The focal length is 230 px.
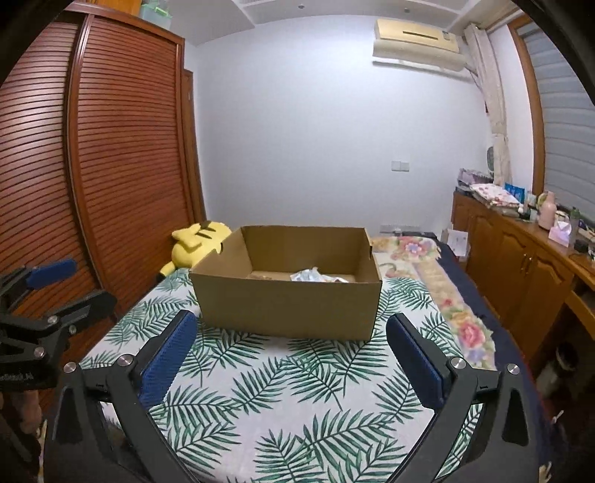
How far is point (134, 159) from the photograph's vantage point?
78.6cm

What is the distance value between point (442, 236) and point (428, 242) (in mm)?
807

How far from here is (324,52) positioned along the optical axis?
149.8 centimetres

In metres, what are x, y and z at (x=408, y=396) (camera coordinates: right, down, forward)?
(0.161, 0.208, 0.236)

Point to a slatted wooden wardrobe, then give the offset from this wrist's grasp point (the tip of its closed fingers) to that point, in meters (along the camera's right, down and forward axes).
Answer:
(122, 156), offset (-0.711, -0.415, 0.586)

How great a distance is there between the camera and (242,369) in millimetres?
311

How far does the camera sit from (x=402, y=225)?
204.3cm

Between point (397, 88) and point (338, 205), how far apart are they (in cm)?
127.1

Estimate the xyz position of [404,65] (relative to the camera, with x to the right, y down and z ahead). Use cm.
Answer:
(102.1, -164.2, 140.2)

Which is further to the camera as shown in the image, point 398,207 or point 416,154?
point 398,207

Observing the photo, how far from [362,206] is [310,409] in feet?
6.565

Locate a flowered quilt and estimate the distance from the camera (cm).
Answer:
(420, 256), 115.6 cm

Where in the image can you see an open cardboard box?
[286, 301]

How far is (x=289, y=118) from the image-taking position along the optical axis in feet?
5.997

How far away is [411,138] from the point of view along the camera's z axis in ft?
5.542

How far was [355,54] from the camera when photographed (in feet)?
4.772

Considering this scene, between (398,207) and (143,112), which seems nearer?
(143,112)

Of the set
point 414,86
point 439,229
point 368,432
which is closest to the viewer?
point 368,432

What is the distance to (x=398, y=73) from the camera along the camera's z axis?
1451 mm

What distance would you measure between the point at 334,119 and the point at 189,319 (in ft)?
6.778
